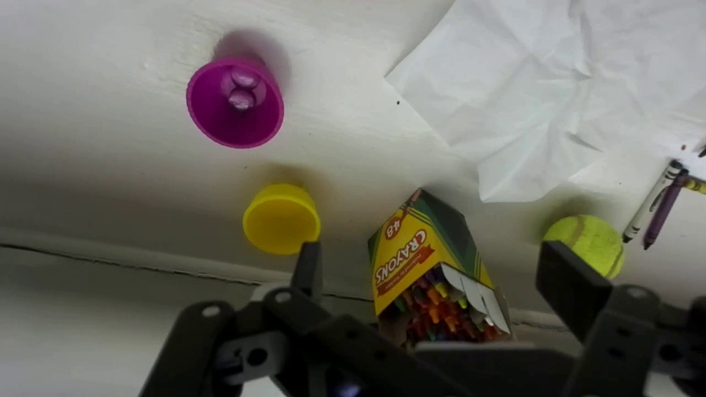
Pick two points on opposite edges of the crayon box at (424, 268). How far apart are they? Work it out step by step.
True size ≈ 8.6 cm
Endpoints: (371, 276), (481, 261)
Size in pixels = √((481 - 371)² + (276 - 261)²) = 111 px
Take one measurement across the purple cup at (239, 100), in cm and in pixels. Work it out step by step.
True size ≈ 5.8 cm
Endpoints: (195, 123), (277, 82)
Size in pixels = √((277 - 195)² + (123 - 82)²) = 92 px
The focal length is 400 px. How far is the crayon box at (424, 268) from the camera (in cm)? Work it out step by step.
Distance from the camera = focal length × true size / size in pixels = 400 × 8.6 / 111 = 31.0 cm
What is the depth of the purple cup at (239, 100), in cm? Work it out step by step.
Distance from the camera = focal length × true size / size in pixels = 400 × 5.8 / 92 = 25.2 cm
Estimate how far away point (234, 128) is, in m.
0.268
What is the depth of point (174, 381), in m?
0.084
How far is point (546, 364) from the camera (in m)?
0.091
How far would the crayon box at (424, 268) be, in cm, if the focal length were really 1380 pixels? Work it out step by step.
Distance from the camera = focal length × true size / size in pixels = 1380 × 8.6 / 111 = 106.9 cm
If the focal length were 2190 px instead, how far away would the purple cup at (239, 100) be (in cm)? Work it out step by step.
Distance from the camera = focal length × true size / size in pixels = 2190 × 5.8 / 92 = 138.1 cm
